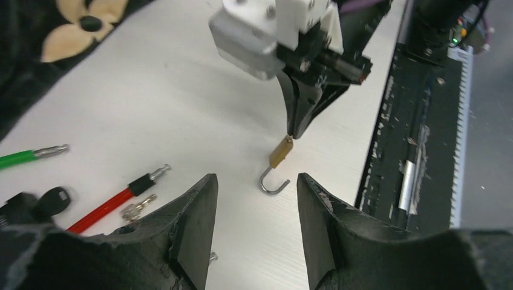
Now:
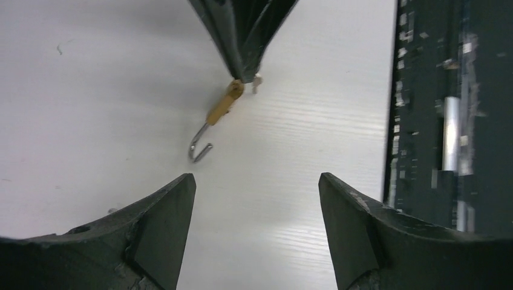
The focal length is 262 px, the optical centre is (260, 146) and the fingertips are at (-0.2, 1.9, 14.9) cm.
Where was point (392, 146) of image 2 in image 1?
[365, 181]
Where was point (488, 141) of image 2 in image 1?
[431, 196]
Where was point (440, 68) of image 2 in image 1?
[405, 141]
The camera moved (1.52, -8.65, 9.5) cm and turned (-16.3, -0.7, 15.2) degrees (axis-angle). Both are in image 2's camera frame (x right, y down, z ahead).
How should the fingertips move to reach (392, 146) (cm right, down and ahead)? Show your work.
In image 1: (365, 181)
Lens distortion: small
With the camera's turn undone = (365, 181) rotated by (16.3, 0.7, -15.2) degrees = (366, 77)
Parallax in y = 77 - 146 = -69 px
Pixels from centre = 77 - 146 = -69 px
Depth = (focal length × move down - pixels from centre × move ahead) / parallax = (262 × (-8.65) - (-69) × 9.5) / (-69) = (-2266.3 - (-655.5)) / (-69) = -1610.8 / (-69) = 23.3 cm
Right of the camera = (x - centre x) × depth / focal length = (392 - 260) × 23.3 / 262 = 11.7 cm
Down from the camera = (y - centre y) × depth / focal length = (146 - 146) × 23.3 / 262 = 0.0 cm
Offset = (right, down, depth) - fingertips = (11.7, 0.0, 23.3) - (-0.2, 1.9, 14.9) = (11.9, -1.9, 8.4) cm
Between the fingers? no
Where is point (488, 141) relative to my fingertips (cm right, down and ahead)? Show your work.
In image 1: (431, 196)
Lens distortion: small
With the camera's turn undone = (431, 196) rotated by (16.3, 0.7, -15.2) degrees = (435, 74)
Parallax in y = 74 - 141 = -67 px
Pixels from centre = 74 - 146 = -72 px
Depth = (focal length × move down - pixels from centre × move ahead) / parallax = (262 × (-8.65) - (-72) × 9.5) / (-67) = (-2266.3 - (-684)) / (-67) = -1582.3 / (-67) = 23.6 cm
Right of the camera ≈ 20.8 cm
Down from the camera ≈ -0.4 cm
Offset = (right, down, depth) - fingertips = (20.8, -0.4, 23.6) - (-0.2, 1.9, 14.9) = (21.0, -2.3, 8.7) cm
Between the fingers? no
